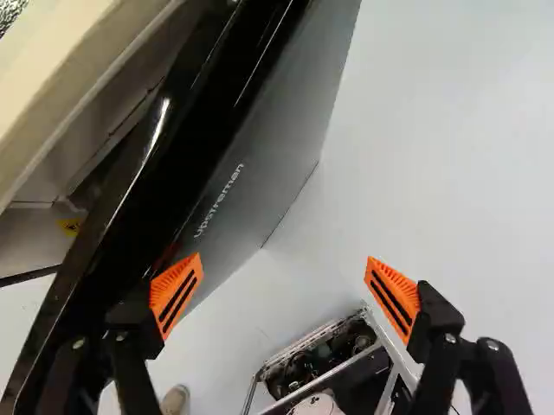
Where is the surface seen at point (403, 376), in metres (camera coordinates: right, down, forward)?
(0.262, 0.353, 0.450)

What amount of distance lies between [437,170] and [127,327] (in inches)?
41.12

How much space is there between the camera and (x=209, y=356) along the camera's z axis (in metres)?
0.967

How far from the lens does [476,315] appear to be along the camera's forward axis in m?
0.839

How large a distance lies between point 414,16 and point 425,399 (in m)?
1.269

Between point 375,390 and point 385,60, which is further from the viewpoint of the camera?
point 385,60

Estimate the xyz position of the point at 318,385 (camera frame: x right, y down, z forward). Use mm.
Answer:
(95, 486, 592)

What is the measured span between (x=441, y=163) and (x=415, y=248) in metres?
0.362

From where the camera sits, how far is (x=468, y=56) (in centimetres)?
81.0

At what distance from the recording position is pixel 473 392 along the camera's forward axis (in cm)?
9.7

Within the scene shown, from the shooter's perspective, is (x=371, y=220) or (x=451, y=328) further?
(x=371, y=220)

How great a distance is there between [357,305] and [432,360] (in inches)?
35.02

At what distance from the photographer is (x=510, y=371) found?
0.283 ft

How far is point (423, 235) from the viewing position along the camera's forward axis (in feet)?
2.785

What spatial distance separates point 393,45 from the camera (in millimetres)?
841

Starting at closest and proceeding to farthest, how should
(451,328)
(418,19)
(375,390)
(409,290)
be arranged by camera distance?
(451,328)
(409,290)
(375,390)
(418,19)

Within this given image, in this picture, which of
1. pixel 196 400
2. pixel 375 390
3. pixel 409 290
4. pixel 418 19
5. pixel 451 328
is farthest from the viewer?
pixel 196 400

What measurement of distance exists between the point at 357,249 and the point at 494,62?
945 millimetres

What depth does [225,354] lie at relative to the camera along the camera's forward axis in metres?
0.959

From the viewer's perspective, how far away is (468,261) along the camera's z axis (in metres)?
0.836

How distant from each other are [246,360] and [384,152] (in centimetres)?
110.9

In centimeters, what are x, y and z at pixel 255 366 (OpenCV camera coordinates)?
(-13.5, 68.2, 93.9)
